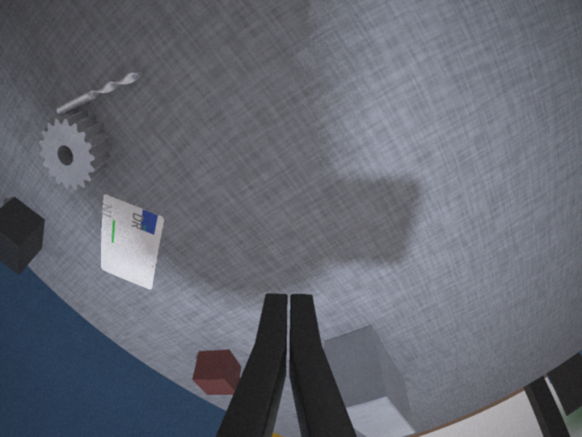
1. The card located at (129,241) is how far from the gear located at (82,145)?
Approx. 9.4 centimetres.
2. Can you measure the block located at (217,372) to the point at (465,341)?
Approx. 29.0 centimetres.
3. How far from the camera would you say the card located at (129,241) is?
Approx. 22.5 centimetres.
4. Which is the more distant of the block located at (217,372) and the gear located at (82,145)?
The block.
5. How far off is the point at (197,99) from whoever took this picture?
Approx. 16.8 centimetres.
